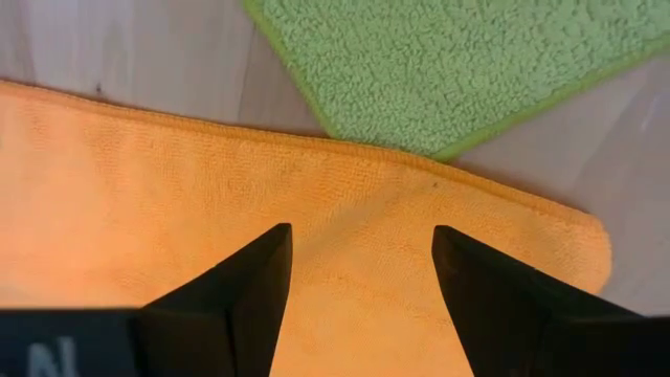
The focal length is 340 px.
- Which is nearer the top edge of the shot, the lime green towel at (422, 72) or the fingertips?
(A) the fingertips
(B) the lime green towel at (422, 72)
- (B)
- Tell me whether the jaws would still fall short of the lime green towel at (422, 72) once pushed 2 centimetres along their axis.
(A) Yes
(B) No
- (A)
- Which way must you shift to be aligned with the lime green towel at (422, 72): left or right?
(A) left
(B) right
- (B)
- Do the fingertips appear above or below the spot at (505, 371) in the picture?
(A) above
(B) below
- (A)
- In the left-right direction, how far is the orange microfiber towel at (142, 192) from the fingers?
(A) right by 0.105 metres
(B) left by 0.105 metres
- (B)
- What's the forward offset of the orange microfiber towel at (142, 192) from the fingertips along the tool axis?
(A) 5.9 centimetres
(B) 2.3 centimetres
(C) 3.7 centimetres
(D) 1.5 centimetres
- (A)
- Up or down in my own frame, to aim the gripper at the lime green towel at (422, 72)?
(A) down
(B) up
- (B)
